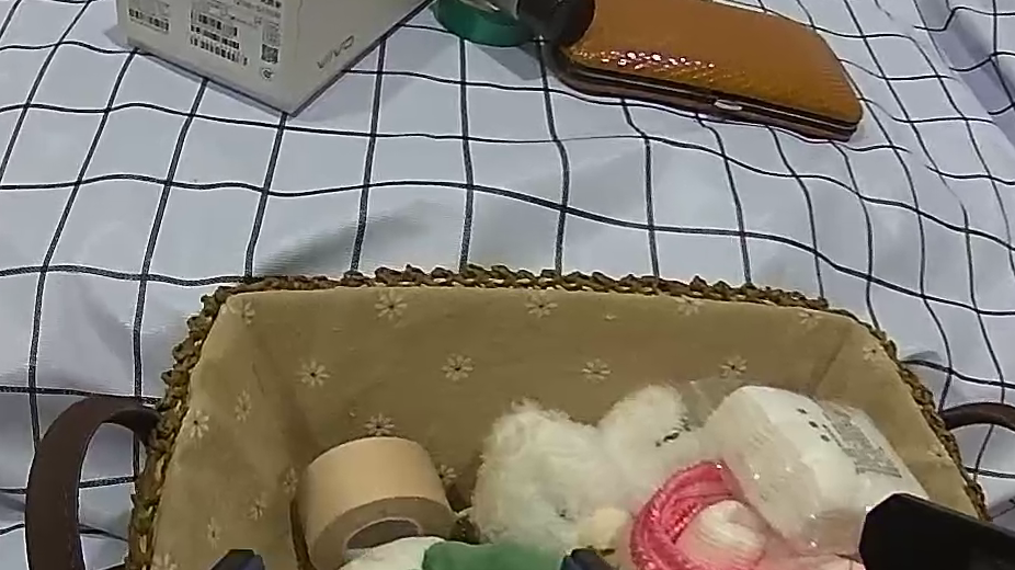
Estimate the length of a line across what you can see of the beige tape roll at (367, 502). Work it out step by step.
True span ~ 4.7 cm
Edges: (298, 524), (438, 475)
Span in the image = sqrt((438 - 298)**2 + (524 - 475)**2) = 148 px
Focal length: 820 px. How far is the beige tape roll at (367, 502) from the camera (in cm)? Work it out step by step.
Distance from the camera = focal length * true span / span in the image = 820 * 4.7 / 148 = 26.0 cm
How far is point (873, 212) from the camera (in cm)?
30.5
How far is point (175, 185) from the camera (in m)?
0.267
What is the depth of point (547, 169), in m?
0.279
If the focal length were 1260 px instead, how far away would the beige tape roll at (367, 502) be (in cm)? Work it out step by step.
Distance from the camera = focal length * true span / span in the image = 1260 * 4.7 / 148 = 40.0 cm
